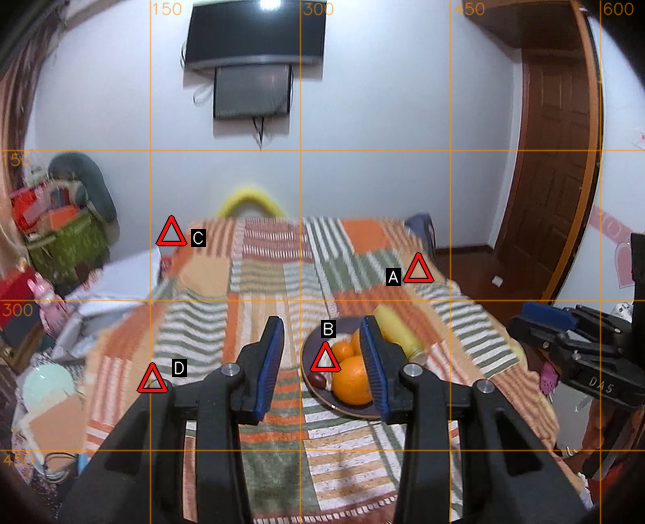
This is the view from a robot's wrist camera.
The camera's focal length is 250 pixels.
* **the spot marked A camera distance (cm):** 62
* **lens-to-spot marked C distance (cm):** 130
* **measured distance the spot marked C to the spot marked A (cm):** 137
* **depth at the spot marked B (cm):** 33
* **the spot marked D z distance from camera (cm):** 26
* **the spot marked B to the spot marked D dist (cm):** 26
